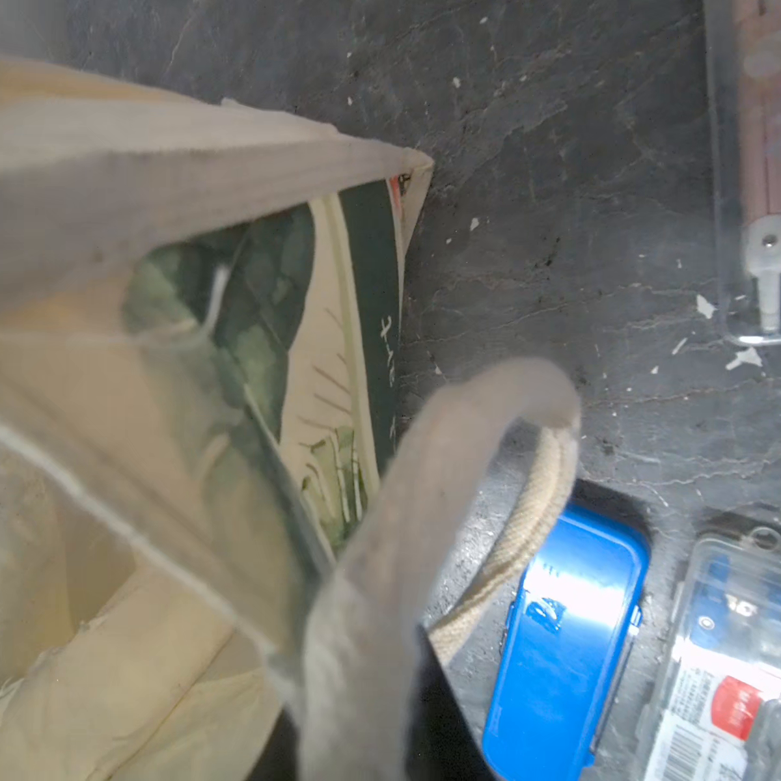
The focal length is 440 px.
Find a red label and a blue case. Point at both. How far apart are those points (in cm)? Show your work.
Red label: pixel (735, 703), depth ~ 19.1 cm
Blue case: pixel (575, 616), depth ~ 21.7 cm
Difference across the image ~ 6.4 cm
Depth difference = 21.7 - 19.1 = 2.6 cm
Distance = sqrt(difference across the image**2 + depth difference**2) = sqrt(6.4**2 + 2.6**2) = 6.9 cm
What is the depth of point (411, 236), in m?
0.26
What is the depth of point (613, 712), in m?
0.22
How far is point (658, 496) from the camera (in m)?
0.20
